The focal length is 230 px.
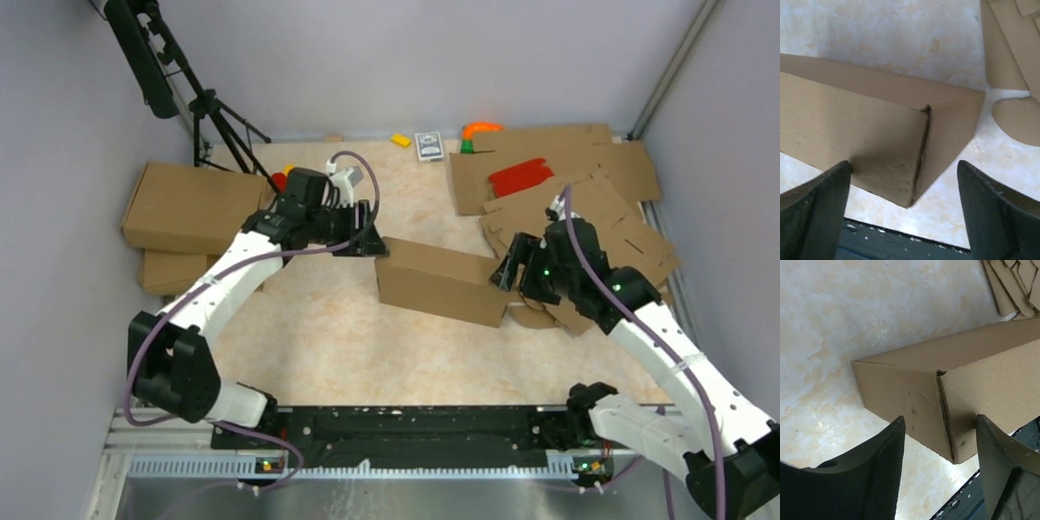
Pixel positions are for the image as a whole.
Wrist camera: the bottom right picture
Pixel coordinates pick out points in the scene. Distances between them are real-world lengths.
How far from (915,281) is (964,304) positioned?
8.7 centimetres

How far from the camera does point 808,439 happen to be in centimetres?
27.9

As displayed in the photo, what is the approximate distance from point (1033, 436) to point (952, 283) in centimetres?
36.5

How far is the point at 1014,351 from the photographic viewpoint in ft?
0.505

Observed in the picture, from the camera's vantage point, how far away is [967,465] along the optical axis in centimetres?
40.4

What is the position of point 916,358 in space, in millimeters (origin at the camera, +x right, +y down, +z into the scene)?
(6, -26, 195)

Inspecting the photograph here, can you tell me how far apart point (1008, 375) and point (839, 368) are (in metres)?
0.196

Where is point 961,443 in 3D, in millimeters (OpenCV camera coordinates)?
(32, 33, 142)

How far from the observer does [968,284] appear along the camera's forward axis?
34.9cm

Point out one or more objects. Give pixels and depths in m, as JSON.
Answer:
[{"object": "box", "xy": [1012, 363], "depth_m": 0.154}]

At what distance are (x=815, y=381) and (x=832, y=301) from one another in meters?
0.090

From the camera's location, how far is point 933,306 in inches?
12.85

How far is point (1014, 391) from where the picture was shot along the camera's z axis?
0.525 ft

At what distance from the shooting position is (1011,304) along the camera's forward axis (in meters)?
0.392

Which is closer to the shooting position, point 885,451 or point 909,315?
point 885,451

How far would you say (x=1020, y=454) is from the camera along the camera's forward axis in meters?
0.080

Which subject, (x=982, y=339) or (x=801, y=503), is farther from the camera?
(x=982, y=339)

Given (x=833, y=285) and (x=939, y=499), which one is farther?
(x=939, y=499)
